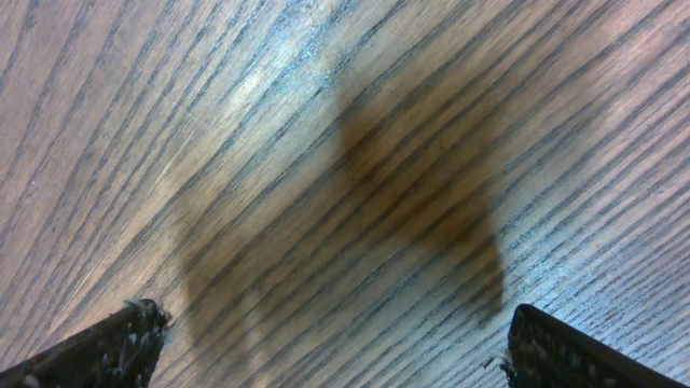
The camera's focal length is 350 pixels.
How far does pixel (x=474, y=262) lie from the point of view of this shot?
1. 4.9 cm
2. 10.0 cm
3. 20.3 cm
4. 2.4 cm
2.
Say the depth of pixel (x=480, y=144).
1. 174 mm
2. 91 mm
2.
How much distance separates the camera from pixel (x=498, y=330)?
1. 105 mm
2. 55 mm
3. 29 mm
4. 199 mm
1.
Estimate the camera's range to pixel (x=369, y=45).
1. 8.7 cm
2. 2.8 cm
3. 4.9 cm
1.
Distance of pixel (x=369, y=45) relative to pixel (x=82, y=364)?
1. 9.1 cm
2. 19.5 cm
1.
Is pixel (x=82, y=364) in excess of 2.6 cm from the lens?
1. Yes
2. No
1.
